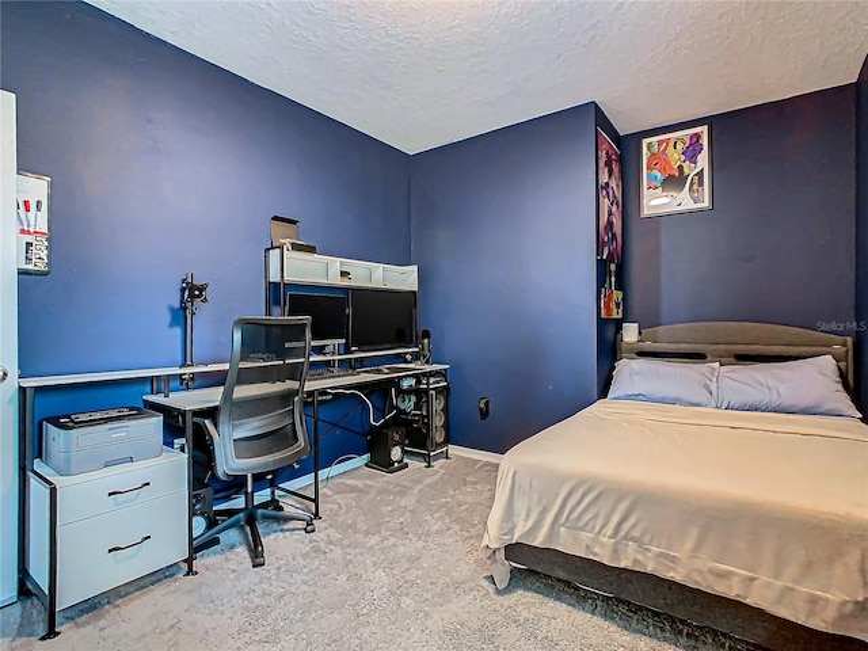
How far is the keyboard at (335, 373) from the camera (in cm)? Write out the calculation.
Opposite edges: (308, 375), (356, 370)
Actual size ≈ 34.2 cm
Apparent size = sqrt((356 - 308)^2 + (375 - 370)^2) = 48 px
Focal length ≈ 460 px
Depth = focal length * actual size / apparent size = 460 * 34.2 / 48 = 327.8 cm
